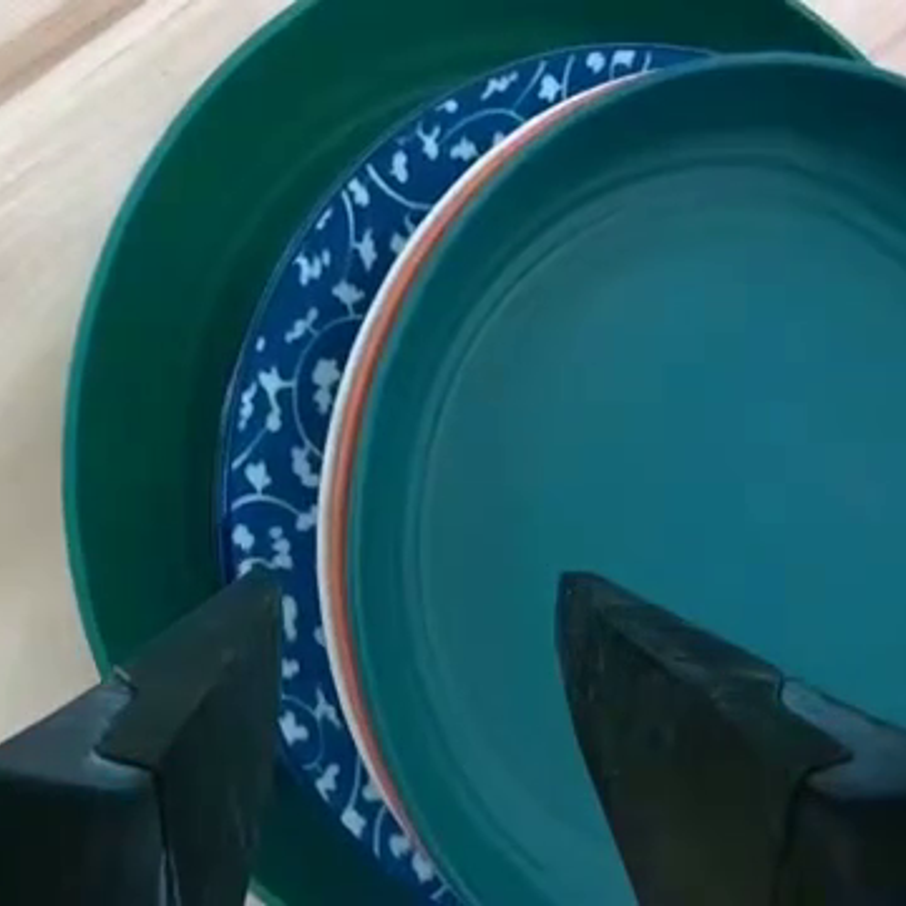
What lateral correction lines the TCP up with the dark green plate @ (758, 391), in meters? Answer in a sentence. Compared with the fingertips, the dark green plate @ (758, 391) sits off to the side by 0.083 m to the right.
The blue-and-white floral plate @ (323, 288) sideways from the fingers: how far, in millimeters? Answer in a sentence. The side-to-side move that centers the gripper on the blue-and-white floral plate @ (323, 288) is 16 mm to the left.
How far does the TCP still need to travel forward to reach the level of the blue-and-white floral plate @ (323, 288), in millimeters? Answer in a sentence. Ignoring sideways offset, the blue-and-white floral plate @ (323, 288) is ahead of the fingertips along the approach axis by 76 mm.
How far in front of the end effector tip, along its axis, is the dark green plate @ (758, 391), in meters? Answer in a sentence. Only counting the approach direction, the dark green plate @ (758, 391) is forward of the fingertip plane by 0.083 m.
